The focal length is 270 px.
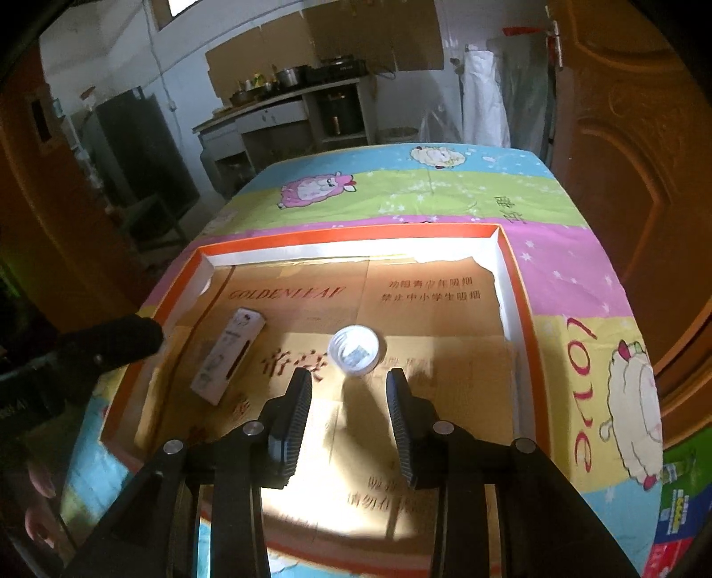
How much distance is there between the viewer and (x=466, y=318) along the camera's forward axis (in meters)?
0.174

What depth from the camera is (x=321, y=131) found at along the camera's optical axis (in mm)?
1453

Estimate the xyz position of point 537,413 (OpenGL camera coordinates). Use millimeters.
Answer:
(95, -55, -108)

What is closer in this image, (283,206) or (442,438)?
(442,438)

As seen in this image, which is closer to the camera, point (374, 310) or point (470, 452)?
point (470, 452)

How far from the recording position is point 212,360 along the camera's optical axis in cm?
17.9

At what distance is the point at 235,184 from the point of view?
1.860m

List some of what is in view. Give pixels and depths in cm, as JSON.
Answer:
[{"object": "carton", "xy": [229, 356], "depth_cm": 17.9}, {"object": "bright cartoon-sheep tablecloth", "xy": [445, 187], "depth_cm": 30.5}, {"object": "jar", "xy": [354, 349], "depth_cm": 16.4}]

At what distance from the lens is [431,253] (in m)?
0.218

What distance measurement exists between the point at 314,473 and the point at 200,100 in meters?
2.759

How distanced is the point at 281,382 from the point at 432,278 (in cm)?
13.4

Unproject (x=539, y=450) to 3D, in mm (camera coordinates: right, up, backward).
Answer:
(57, -44, -60)

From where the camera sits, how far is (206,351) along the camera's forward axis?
202 millimetres

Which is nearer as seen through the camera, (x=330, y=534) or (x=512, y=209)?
(x=330, y=534)

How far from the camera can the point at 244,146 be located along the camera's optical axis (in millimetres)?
1520

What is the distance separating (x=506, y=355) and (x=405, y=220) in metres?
0.174

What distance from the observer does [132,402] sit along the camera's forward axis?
17.2 centimetres

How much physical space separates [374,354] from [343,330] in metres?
0.026
